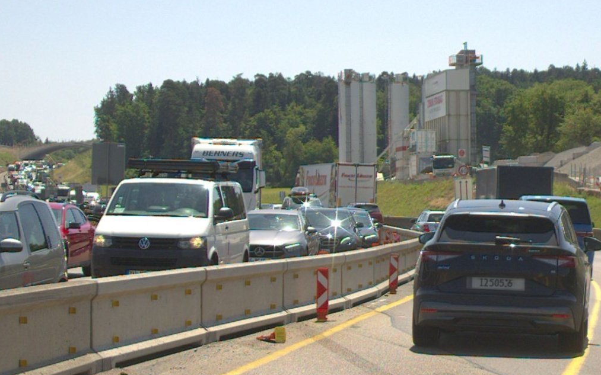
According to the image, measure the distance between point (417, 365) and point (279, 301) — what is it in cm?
556

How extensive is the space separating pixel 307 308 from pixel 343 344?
154 inches

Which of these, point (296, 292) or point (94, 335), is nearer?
point (94, 335)

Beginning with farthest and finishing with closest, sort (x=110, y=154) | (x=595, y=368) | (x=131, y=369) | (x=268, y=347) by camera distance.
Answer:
(x=110, y=154) > (x=268, y=347) > (x=595, y=368) > (x=131, y=369)

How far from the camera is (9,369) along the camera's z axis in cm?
1481

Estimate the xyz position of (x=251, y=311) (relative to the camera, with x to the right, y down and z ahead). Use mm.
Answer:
(-554, 1403, 23178)

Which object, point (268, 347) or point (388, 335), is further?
point (388, 335)

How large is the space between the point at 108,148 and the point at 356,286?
49.3 meters

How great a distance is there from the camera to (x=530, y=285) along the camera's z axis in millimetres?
20219

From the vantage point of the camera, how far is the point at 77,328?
16.8m

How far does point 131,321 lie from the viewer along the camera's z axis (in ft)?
60.5

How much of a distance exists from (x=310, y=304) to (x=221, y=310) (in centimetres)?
439

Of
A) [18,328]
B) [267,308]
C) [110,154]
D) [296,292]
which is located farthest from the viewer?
[110,154]

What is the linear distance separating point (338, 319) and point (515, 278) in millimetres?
6319

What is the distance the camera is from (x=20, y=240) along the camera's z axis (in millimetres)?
21558

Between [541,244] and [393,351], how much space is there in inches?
76.2

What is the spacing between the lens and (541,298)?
2014 centimetres

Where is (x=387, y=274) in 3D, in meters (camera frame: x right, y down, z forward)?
(1.51, 1.51, 35.41)

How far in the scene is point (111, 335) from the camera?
58.7 feet

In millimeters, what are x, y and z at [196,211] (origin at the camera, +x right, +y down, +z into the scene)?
(-1624, 371, 31863)

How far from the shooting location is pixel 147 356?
1858 cm

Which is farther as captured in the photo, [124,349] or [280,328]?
[280,328]

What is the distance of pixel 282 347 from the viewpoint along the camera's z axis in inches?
827
